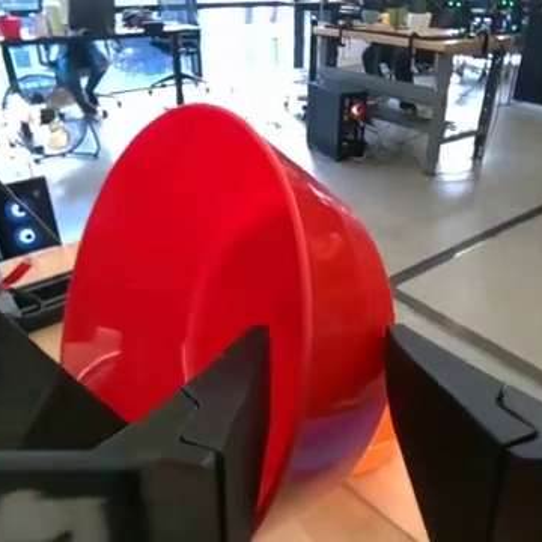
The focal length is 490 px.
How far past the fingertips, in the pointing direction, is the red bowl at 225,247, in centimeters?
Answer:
8.4 cm from the fingertips.
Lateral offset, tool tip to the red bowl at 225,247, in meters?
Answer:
Looks like 0.036 m to the left.
